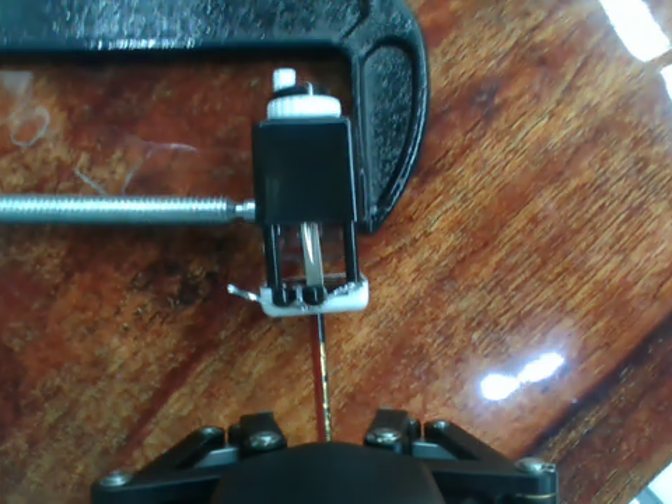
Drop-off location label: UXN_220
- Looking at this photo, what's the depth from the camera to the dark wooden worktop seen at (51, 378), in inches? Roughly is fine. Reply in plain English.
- Close to 13 inches.
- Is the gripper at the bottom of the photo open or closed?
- The gripper is open, with a gap between its two jaws.
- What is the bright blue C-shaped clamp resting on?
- The C-shaped clamp is black, not bright blue, and it's resting on a glossy wooden surface.
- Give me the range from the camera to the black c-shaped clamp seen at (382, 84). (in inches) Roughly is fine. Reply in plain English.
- Looks like 13 inches.
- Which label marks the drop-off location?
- The drop-off location is labelled UXN_220.
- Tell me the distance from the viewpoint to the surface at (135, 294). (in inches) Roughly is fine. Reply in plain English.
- 13 inches, roughly.
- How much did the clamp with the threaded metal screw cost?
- I can't tell what the clamp cost from a photo.
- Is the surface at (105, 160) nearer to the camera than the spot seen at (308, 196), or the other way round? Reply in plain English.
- The spot seen at (308, 196).
